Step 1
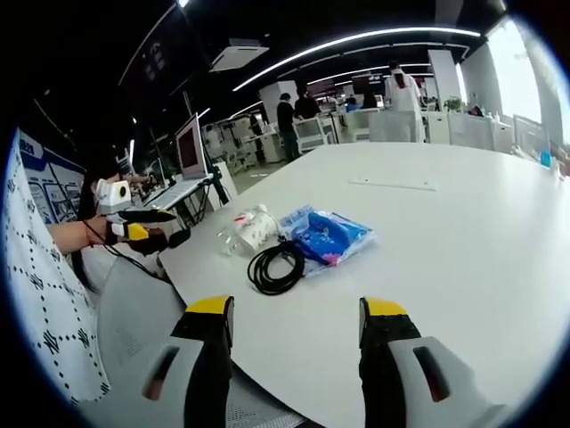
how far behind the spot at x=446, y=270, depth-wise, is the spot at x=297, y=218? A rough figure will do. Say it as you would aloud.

Twenty-five centimetres.

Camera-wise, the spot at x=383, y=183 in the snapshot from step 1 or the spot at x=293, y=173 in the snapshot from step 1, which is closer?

The spot at x=383, y=183 in the snapshot from step 1.

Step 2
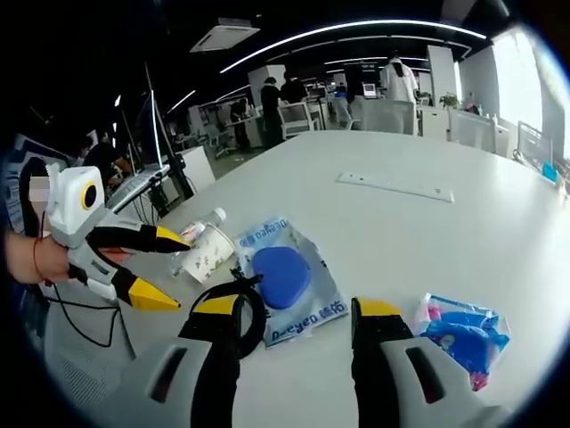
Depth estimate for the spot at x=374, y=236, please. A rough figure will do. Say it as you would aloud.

Twenty-nine centimetres.

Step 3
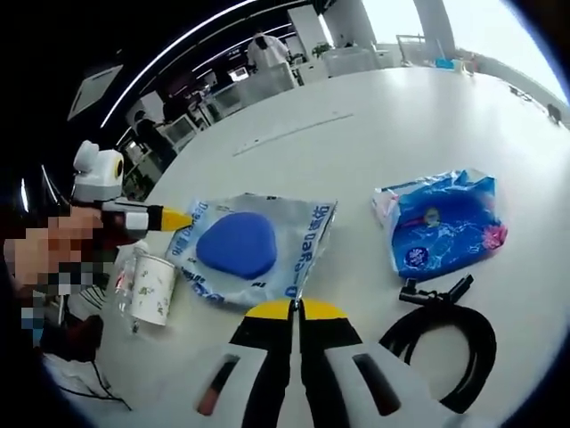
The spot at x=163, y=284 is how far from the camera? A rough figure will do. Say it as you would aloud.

Nineteen centimetres.

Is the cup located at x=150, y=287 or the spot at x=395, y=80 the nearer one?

The cup located at x=150, y=287.

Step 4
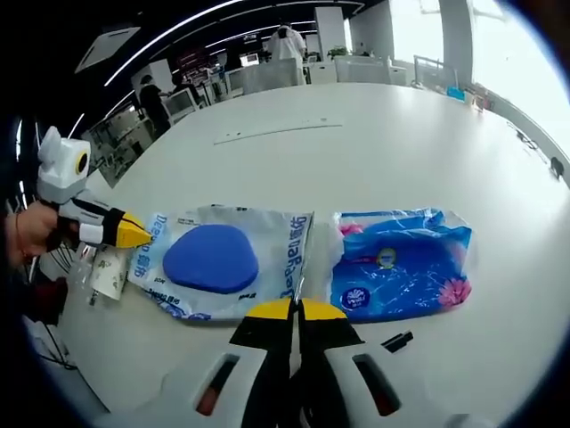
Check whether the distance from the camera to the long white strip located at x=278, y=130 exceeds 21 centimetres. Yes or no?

Yes.

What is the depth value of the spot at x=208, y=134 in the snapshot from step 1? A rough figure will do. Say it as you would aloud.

Five hundred one centimetres.

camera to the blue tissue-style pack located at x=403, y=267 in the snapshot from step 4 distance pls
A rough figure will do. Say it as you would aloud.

Thirteen centimetres.

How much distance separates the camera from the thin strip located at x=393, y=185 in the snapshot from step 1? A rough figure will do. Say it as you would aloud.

Fifty-one centimetres.

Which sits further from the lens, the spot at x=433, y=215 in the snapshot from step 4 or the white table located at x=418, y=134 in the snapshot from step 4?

The white table located at x=418, y=134 in the snapshot from step 4.

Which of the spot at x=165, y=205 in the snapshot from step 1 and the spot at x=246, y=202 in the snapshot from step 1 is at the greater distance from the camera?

The spot at x=246, y=202 in the snapshot from step 1.

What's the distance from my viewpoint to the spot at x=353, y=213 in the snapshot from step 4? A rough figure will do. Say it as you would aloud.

Nineteen centimetres.

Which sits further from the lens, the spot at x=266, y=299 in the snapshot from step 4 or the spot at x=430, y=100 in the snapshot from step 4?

The spot at x=430, y=100 in the snapshot from step 4.

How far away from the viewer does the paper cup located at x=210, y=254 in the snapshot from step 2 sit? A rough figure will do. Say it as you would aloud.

Twenty-six centimetres.

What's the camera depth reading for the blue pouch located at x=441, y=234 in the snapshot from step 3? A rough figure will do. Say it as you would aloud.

Thirteen centimetres.

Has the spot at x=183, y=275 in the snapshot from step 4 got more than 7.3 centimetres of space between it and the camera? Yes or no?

Yes.

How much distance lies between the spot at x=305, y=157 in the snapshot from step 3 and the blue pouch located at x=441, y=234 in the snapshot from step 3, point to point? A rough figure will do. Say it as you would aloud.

Twenty-three centimetres.

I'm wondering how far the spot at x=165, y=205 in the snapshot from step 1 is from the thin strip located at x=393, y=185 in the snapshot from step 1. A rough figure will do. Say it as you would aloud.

Seventy-four centimetres.

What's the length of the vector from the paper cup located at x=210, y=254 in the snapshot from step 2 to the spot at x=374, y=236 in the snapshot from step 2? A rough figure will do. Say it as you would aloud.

Twenty-six centimetres.

